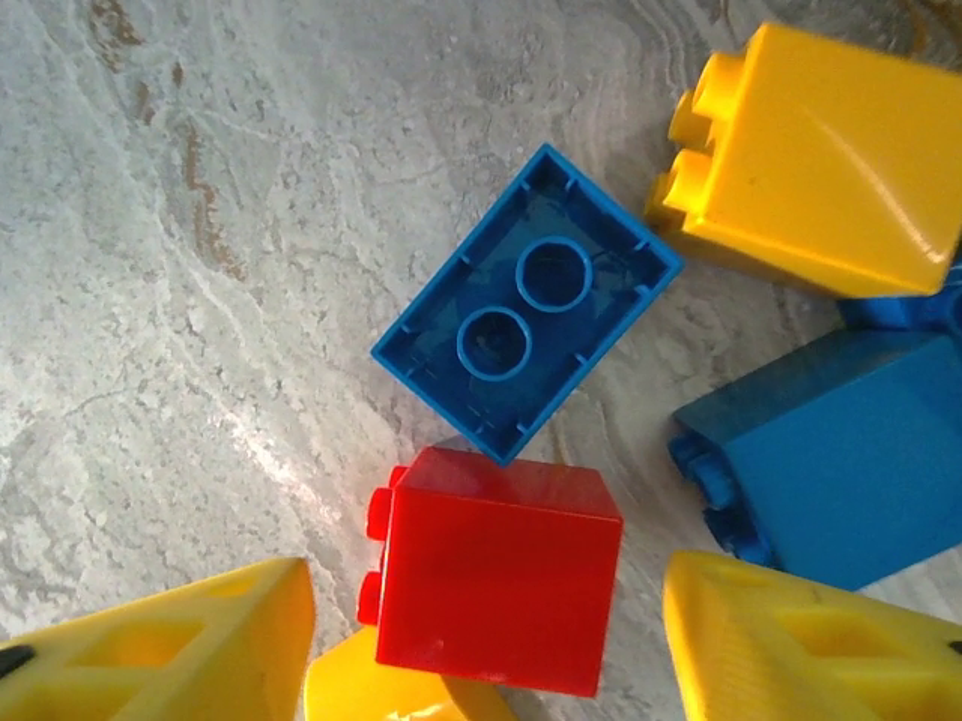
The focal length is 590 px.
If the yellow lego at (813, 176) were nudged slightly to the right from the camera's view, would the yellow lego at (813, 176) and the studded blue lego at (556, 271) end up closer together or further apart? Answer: further apart
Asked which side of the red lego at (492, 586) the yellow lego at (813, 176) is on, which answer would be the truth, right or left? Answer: right
